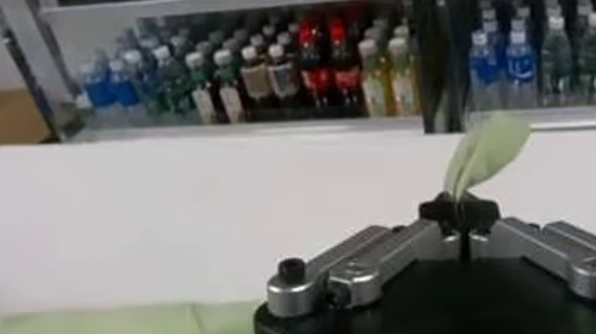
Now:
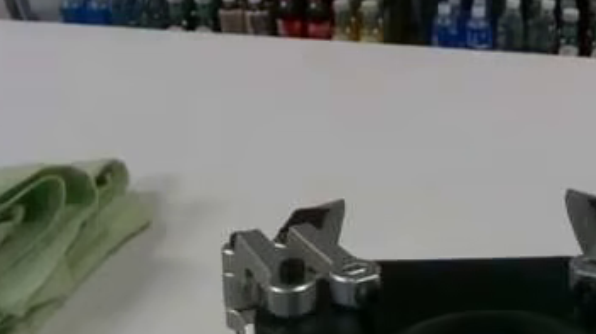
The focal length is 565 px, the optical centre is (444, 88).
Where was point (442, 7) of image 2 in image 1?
[477, 37]
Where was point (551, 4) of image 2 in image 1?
out of view
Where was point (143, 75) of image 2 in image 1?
[108, 217]
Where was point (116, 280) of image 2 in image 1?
out of view
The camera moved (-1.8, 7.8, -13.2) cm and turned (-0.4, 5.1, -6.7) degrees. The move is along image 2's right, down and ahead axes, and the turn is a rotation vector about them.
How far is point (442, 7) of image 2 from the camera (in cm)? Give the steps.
In image 1: (477, 37)
Lens distortion: small
Without the rotation = (477, 37) rotated by (0.4, -5.1, 6.7) degrees = (433, 34)
Parallax in y = 34 − 7 = 27 px
Pixels from centre = 34 − 88 = -54 px
Depth = (focal length × move down − pixels from centre × move ahead) ÷ parallax = (565 × 7.8 − (-54) × (-13.2)) ÷ 27 = (4407 − 712.8) ÷ 27 = 3694.2 ÷ 27 = 136.8 cm
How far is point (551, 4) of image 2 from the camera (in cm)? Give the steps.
In image 1: out of view, so can't triangulate
Depth by eye ≈ 130.1 cm
